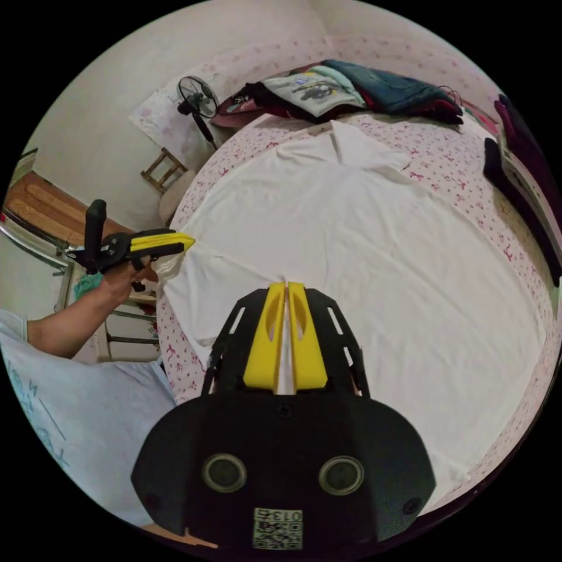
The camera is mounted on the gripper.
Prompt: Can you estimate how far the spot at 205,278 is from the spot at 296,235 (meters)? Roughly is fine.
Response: 0.15 m

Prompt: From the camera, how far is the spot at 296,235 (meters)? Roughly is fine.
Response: 0.20 m

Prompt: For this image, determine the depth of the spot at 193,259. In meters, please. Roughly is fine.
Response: 0.25 m

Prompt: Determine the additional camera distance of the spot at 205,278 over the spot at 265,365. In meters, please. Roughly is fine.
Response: 0.16 m

